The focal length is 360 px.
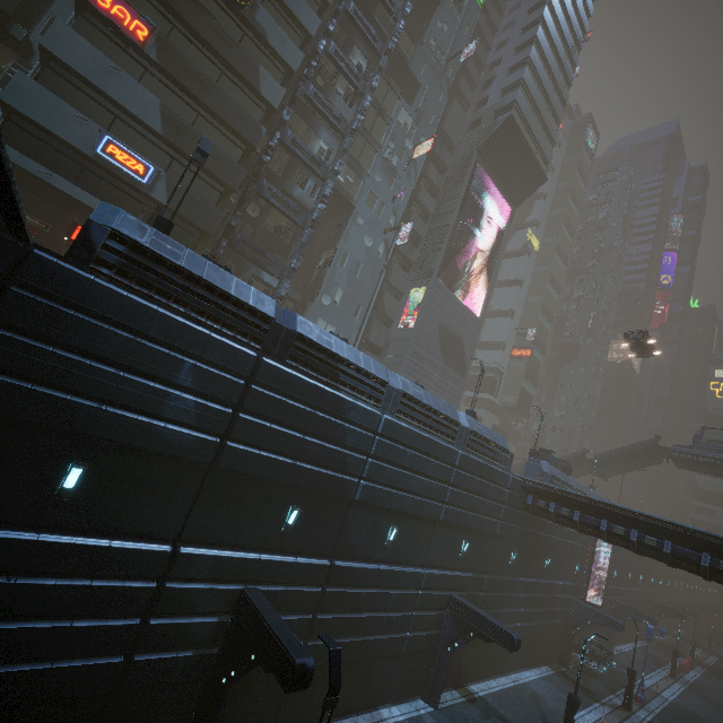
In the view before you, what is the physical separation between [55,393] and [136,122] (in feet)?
51.6

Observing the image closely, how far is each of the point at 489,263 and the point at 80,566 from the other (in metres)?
42.6

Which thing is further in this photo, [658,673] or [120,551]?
[658,673]

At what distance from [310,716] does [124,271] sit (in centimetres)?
1703

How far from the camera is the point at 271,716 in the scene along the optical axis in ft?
41.7

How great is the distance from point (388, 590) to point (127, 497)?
11687 mm

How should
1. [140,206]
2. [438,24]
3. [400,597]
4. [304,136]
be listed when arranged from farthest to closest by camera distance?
[438,24], [304,136], [140,206], [400,597]

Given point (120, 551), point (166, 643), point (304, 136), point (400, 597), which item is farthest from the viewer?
point (304, 136)

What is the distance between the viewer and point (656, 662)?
126ft

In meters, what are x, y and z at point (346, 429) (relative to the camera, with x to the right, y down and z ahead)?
(-0.59, 2.64, 13.95)

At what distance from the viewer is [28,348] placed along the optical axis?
8094 mm

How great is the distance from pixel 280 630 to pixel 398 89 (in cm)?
4124

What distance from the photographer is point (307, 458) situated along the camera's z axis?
508 inches

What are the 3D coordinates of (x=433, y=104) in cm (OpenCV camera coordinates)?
(691, -2477, 3484)

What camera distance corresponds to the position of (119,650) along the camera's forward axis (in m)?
9.48

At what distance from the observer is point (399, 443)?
16.2 m

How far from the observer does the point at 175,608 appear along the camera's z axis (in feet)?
33.9

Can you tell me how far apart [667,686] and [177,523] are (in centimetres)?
4620

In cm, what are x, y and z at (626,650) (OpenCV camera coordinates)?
(2858, 3114, 3900)

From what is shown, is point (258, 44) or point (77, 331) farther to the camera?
point (258, 44)

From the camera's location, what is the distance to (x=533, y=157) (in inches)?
1524

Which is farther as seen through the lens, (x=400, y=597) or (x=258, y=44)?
(x=258, y=44)

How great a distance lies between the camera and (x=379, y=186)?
3098cm
